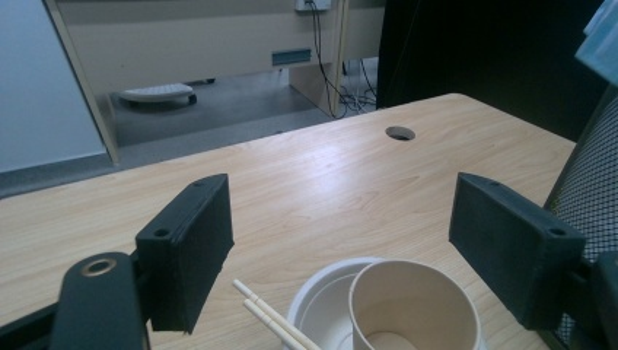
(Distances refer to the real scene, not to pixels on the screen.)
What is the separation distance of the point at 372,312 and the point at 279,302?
0.08 meters

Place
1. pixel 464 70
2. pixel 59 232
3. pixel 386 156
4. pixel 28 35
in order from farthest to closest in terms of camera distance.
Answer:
pixel 464 70, pixel 28 35, pixel 386 156, pixel 59 232

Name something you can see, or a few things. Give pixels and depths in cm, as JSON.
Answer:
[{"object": "bowl", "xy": [321, 312], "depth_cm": 25.6}, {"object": "cup", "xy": [413, 306], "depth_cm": 23.1}, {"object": "chopsticks", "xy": [273, 321], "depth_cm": 20.9}]

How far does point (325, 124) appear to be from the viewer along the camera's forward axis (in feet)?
1.80

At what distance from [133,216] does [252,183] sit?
0.465ft

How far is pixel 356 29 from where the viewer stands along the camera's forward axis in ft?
5.37

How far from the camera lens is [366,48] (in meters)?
1.73

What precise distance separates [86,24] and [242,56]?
590 mm

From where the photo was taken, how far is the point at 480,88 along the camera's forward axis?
4.555 ft

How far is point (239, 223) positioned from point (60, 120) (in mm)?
1326

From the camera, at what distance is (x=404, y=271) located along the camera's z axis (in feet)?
0.71

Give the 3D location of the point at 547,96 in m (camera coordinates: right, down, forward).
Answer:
(0.862, -0.283, 1.137)

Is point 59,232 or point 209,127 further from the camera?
point 209,127

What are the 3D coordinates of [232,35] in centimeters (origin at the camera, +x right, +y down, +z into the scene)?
(-33.7, -60.9, 137.8)

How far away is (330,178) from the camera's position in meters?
0.43

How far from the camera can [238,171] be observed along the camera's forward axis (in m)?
0.43

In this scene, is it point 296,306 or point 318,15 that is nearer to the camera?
point 296,306

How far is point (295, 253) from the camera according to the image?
323mm
